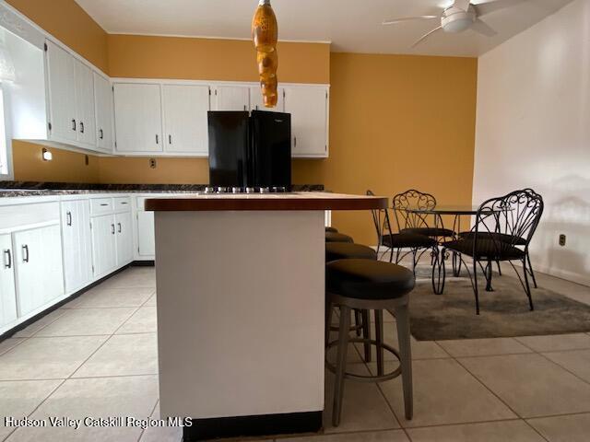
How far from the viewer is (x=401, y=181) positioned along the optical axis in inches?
187

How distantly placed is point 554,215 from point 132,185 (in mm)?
4802

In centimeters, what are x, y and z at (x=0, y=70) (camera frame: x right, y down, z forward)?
(-217, -111, 244)

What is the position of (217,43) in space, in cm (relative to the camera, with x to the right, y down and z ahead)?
(-94, -215, 402)

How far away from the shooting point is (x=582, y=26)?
123 inches

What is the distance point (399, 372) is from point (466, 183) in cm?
428

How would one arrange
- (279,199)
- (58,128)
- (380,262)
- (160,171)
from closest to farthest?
(279,199) < (380,262) < (58,128) < (160,171)

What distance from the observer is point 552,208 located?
11.2 ft

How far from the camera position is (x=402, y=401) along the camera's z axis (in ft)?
4.63

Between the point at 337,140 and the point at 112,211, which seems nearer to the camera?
the point at 112,211

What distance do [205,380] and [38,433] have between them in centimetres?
70

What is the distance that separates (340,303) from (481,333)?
1.37 m

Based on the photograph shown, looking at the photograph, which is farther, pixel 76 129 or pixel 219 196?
pixel 76 129

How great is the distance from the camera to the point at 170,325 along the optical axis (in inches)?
43.8

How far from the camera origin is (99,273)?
10.1 feet

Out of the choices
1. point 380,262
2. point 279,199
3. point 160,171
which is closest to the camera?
point 279,199

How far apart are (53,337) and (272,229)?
1807 millimetres

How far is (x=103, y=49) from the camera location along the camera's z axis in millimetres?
3826

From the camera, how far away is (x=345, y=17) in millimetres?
3572

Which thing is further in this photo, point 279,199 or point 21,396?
point 21,396

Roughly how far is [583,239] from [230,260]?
11.6 ft

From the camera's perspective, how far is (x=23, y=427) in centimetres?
127

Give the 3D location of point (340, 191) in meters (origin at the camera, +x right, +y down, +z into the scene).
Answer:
(0.64, -0.42, 4.68)
